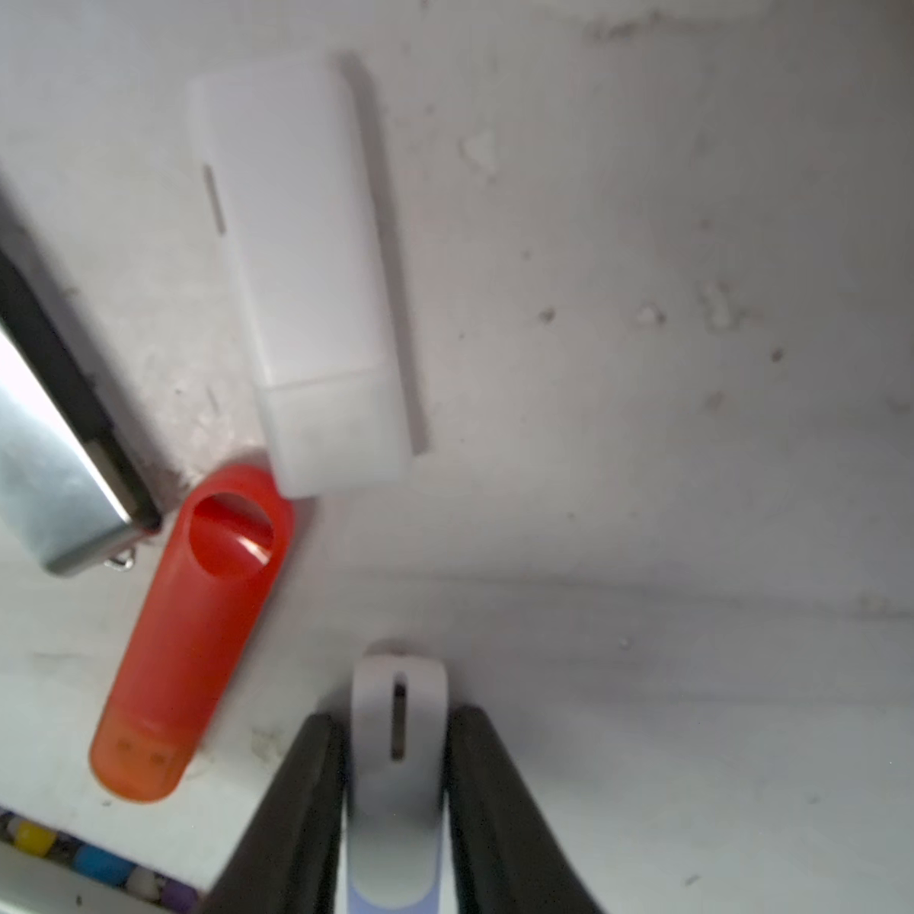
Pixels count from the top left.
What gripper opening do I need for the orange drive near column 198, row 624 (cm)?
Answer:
1.7
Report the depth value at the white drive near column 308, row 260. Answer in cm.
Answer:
6.8
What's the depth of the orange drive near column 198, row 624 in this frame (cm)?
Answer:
8.1
